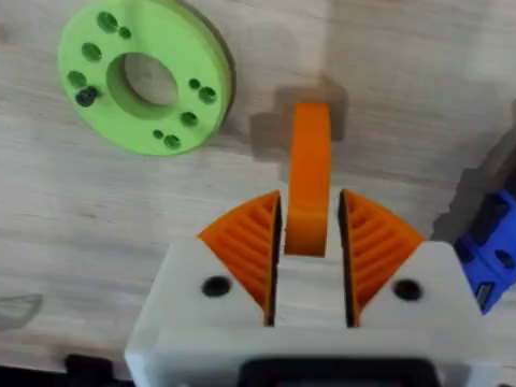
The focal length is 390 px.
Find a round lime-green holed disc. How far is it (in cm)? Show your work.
Location: (116, 28)
Opposite edges: (61, 77), (231, 77)
Span in the image = 231 - 61 = 170 px
Real span ~ 8.9 cm
Depth = focal length * real span / span in the image = 390 * 8.9 / 170 = 20.4 cm
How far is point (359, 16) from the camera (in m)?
0.205
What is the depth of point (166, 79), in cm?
22.7
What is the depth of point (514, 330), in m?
0.355
